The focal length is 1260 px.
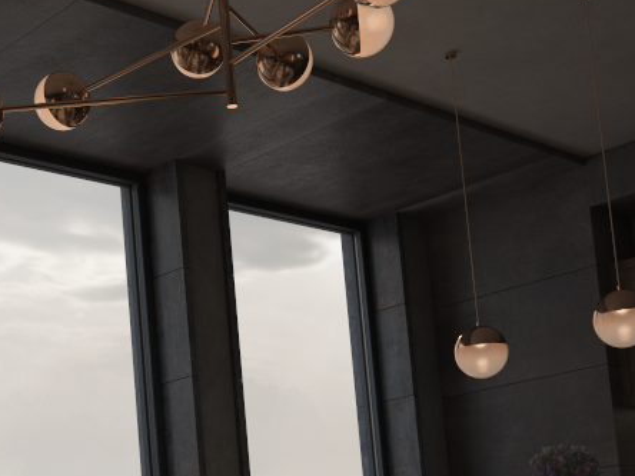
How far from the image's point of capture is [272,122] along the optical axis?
6.67 m

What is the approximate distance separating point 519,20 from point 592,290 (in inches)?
90.1

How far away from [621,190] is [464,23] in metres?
2.22

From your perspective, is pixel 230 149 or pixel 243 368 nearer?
pixel 230 149

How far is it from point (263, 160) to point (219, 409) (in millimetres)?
1416

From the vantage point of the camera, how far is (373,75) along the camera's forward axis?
6379 millimetres

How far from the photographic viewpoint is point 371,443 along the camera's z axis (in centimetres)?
812

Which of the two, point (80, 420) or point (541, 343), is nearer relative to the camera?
point (80, 420)

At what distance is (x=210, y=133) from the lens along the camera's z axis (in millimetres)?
6726

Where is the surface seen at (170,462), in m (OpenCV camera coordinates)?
(-0.78, 1.20, 6.71)

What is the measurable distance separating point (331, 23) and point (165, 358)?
332 centimetres

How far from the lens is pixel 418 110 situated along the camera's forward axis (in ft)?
22.2

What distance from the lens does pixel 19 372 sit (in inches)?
245

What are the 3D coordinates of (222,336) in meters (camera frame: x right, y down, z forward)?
(-0.52, 0.54, 6.98)

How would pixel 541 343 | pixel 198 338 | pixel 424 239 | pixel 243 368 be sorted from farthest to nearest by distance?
pixel 424 239, pixel 541 343, pixel 243 368, pixel 198 338

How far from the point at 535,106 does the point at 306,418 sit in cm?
224

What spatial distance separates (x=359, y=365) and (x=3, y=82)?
10.9 ft

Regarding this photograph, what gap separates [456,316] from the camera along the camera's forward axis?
8374mm

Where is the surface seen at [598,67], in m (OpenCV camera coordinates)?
(1.36, -0.81, 6.63)

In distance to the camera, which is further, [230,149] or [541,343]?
[541,343]

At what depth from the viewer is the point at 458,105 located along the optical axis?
22.6 ft

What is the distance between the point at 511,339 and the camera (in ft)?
26.5

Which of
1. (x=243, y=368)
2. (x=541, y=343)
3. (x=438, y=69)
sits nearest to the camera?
(x=438, y=69)
